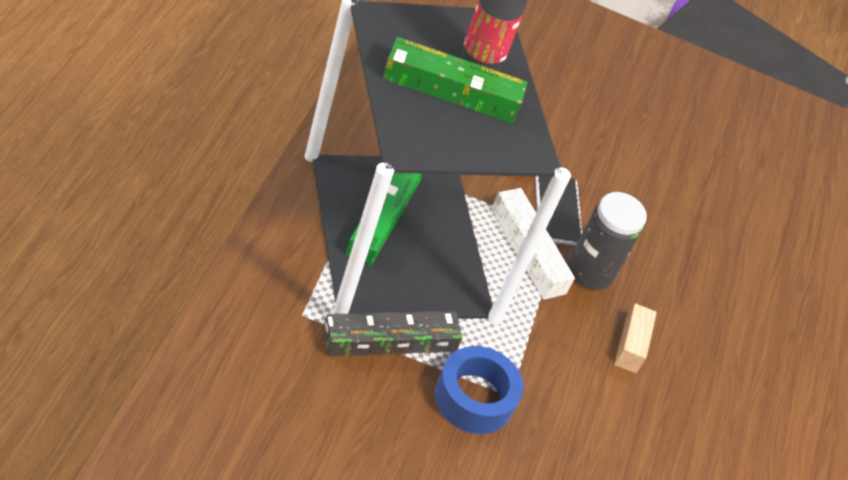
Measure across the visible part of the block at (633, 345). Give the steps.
True size ≈ 10.0 cm
Endpoints: (628, 369), (643, 307)
Size in the image = √((643 − 628)² + (369 − 307)²) = 64 px
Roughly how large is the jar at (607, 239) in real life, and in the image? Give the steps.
True size ≈ 15.9 cm
Endpoints: (584, 285), (630, 196)
Size in the image = √((630 − 584)² + (285 − 196)²) = 100 px
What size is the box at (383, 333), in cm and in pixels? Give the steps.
True size ≈ 19.5 cm
Endpoints: (324, 335), (460, 331)
Size in the image = √((460 − 324)² + (335 − 331)²) = 136 px
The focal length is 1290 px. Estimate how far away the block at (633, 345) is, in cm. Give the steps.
Depth = focal length × true size ÷ size in the image = 1290 × 10.0 ÷ 64 = 201.6 cm
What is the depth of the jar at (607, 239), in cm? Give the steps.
Depth = focal length × true size ÷ size in the image = 1290 × 15.9 ÷ 100 = 205.1 cm
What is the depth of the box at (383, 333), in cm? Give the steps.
Depth = focal length × true size ÷ size in the image = 1290 × 19.5 ÷ 136 = 185.0 cm
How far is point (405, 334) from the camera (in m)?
1.81
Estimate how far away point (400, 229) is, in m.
1.97
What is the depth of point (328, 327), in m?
1.79
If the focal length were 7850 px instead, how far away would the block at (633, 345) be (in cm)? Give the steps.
Depth = focal length × true size ÷ size in the image = 7850 × 10.0 ÷ 64 = 1226.6 cm
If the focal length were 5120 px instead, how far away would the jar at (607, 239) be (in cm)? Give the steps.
Depth = focal length × true size ÷ size in the image = 5120 × 15.9 ÷ 100 = 814.1 cm
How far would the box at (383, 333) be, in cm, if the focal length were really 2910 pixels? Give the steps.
Depth = focal length × true size ÷ size in the image = 2910 × 19.5 ÷ 136 = 417.2 cm
